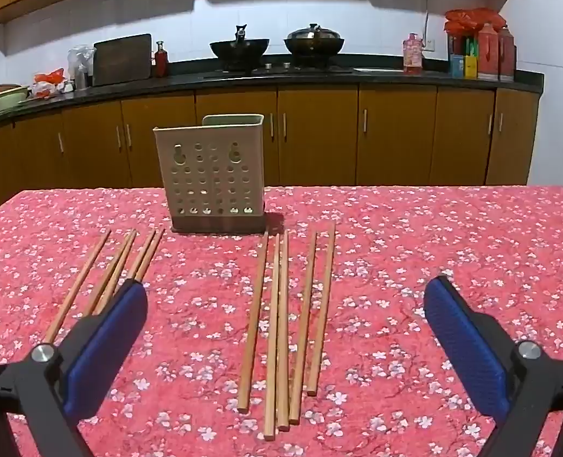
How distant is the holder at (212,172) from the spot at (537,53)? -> 211.8 cm
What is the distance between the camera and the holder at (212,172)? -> 40.2 cm
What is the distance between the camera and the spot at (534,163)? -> 160.0 cm
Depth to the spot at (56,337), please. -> 25.9 cm
